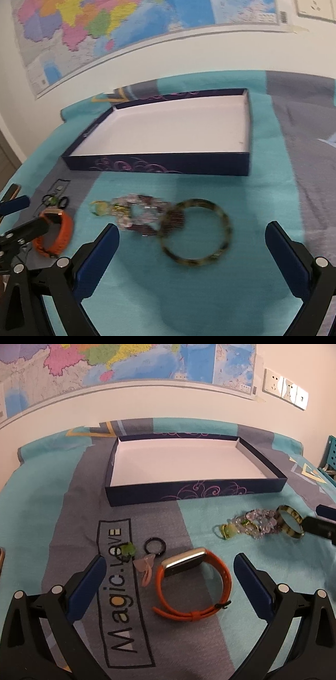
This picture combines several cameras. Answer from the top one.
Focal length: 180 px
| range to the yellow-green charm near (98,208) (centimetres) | 20 |
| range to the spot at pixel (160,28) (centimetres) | 33 |
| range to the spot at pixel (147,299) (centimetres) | 11 |
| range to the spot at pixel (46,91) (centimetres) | 58 |
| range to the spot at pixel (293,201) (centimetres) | 14 |
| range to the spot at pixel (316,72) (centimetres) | 25 |
